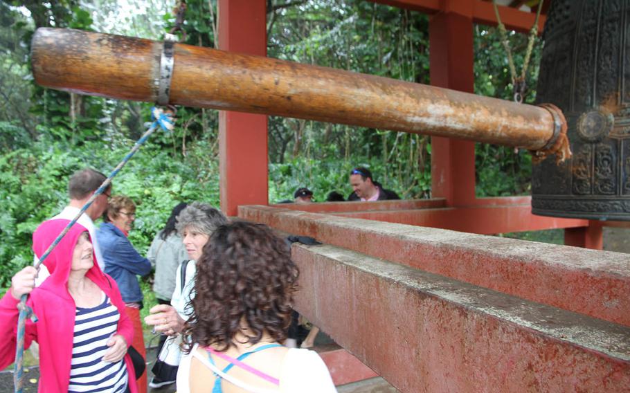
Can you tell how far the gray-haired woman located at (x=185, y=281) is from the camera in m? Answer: 2.90
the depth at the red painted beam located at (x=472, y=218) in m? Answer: 4.59
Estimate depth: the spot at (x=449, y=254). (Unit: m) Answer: 1.91
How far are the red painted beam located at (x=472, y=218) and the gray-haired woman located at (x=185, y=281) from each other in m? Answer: 2.64
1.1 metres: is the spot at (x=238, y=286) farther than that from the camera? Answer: Yes.
